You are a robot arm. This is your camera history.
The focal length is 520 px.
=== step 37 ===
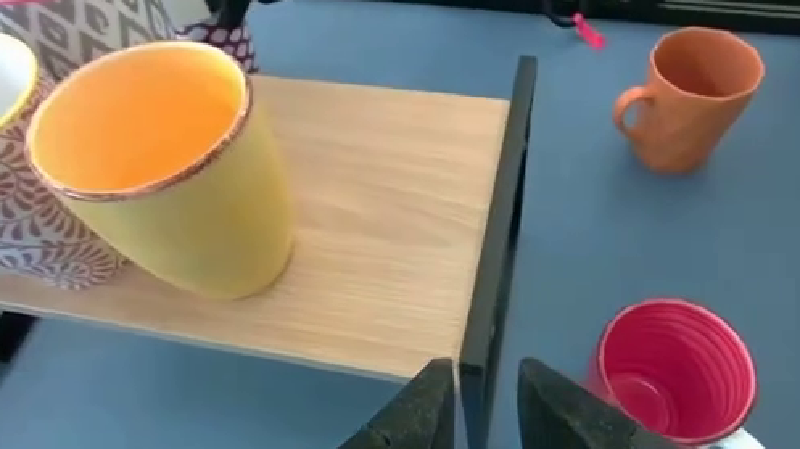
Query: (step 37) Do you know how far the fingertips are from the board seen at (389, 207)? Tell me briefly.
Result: Something like 205 millimetres.
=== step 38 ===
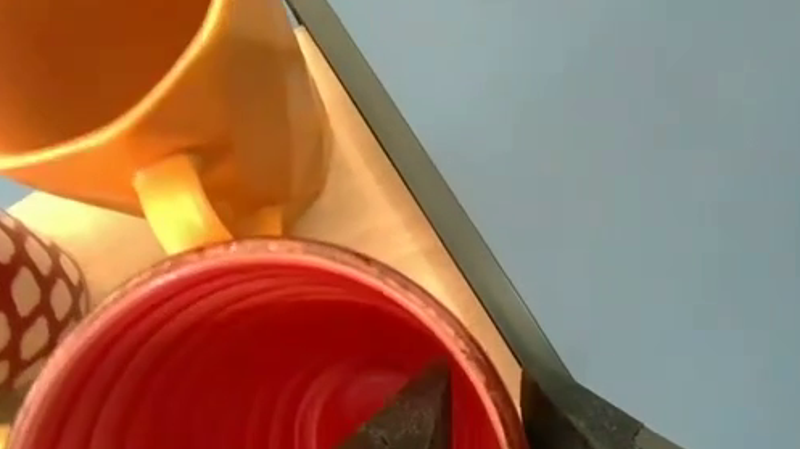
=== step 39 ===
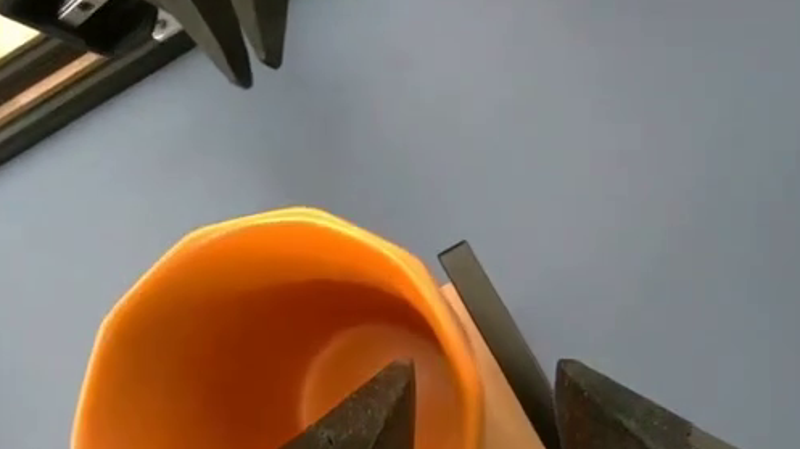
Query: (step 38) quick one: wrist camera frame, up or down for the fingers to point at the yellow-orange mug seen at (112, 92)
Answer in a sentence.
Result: It's up.
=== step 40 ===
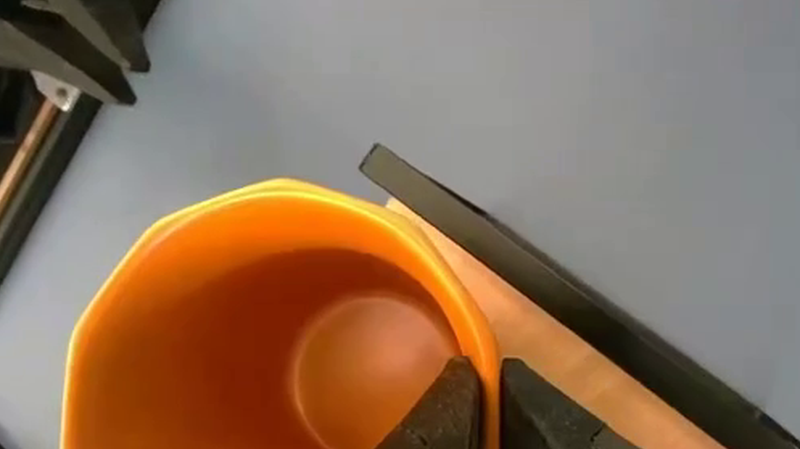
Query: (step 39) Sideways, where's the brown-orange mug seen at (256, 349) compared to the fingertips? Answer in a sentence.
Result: It comes to 64 millimetres to the left.
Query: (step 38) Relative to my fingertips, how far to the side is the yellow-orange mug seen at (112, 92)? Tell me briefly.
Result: Maybe 112 millimetres to the left.
